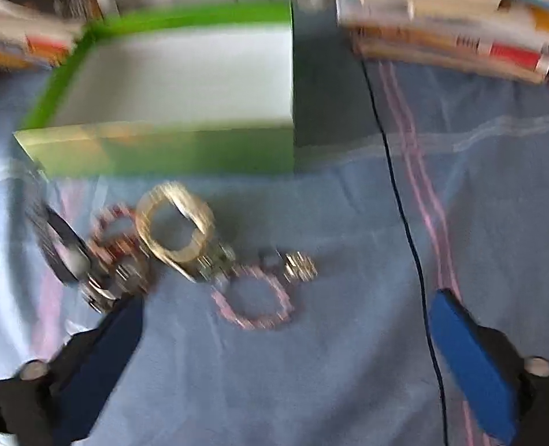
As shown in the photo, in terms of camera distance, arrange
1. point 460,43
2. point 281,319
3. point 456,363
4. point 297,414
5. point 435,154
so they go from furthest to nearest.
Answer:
point 460,43, point 435,154, point 281,319, point 297,414, point 456,363

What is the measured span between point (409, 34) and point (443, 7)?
0.08 meters

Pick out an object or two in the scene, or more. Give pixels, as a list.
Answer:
- pink bead bracelet [256, 301]
- thin black cord [409, 236]

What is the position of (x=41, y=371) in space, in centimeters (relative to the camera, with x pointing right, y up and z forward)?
(-5.7, -3.7, 6.8)

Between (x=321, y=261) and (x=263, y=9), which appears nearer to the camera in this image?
(x=321, y=261)

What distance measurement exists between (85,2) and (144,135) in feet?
1.30

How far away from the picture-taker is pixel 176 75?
40.9 cm

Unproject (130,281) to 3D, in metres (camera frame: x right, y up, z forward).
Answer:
(-0.124, -0.052, 0.288)

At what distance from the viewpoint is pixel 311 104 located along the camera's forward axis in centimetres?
37.4

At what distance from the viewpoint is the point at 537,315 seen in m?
0.25

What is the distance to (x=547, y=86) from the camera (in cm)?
38.3

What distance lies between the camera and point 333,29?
0.45 metres

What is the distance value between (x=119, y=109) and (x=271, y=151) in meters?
0.22

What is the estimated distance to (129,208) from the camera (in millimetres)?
325

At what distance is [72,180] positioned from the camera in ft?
1.12

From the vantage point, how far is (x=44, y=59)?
431mm

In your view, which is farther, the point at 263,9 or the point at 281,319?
the point at 263,9

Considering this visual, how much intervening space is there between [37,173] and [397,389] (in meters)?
0.43
